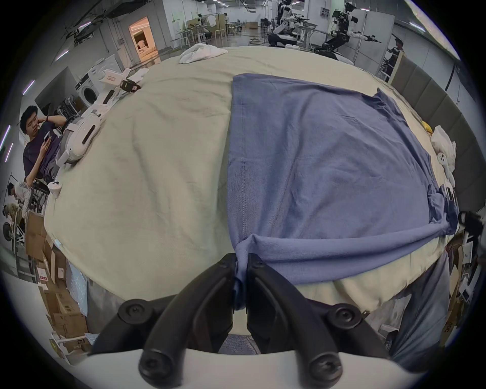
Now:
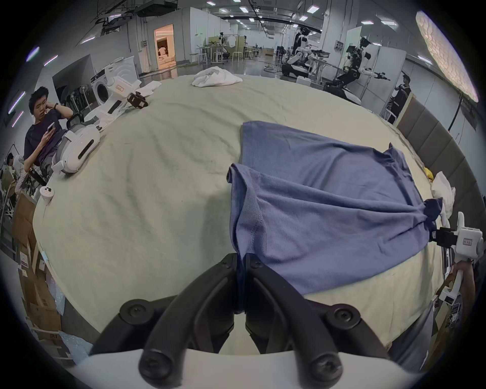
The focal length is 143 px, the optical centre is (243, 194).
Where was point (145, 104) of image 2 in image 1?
[138, 87]
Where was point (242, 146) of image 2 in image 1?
[233, 93]
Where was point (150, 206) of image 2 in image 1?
[156, 151]
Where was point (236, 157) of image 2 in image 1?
[228, 101]
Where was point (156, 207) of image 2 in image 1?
[162, 150]
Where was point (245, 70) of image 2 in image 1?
[231, 45]
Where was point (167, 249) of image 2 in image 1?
[174, 178]
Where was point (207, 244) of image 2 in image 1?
[210, 165]
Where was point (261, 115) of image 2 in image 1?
[249, 73]
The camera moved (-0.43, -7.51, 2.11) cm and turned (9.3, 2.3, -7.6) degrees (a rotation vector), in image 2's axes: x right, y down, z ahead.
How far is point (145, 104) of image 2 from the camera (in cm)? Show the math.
Match in image 1: (138, 87)
Lens distortion: too large to triangulate
Depth by eye ≈ 40.5 cm
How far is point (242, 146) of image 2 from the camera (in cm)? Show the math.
Match in image 1: (233, 93)
Lens distortion: too large to triangulate
Depth by eye ≈ 26.3 cm
